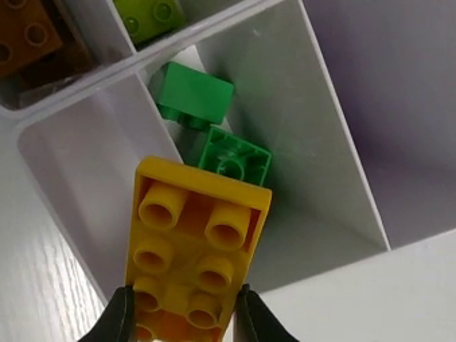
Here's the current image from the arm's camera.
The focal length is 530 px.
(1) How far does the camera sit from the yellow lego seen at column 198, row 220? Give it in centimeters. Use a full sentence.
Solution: The camera sees the yellow lego seen at column 198, row 220 at a depth of 12.9 cm.
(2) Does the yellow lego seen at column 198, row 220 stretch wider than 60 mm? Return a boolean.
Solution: false
